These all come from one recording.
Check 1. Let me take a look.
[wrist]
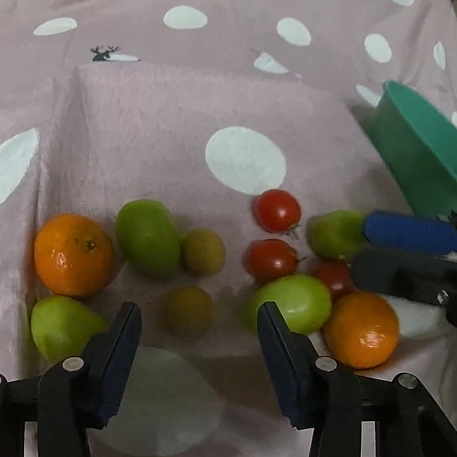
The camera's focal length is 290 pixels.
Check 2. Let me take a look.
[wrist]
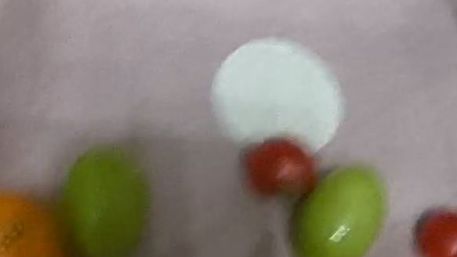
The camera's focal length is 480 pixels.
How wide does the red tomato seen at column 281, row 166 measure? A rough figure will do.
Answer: 3 cm
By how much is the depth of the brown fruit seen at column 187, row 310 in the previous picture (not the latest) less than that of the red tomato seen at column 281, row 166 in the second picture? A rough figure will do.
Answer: 7 cm
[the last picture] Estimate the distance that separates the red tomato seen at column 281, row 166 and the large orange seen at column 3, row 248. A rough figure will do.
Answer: 12 cm
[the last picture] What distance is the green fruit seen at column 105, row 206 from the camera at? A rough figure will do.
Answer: 17 cm
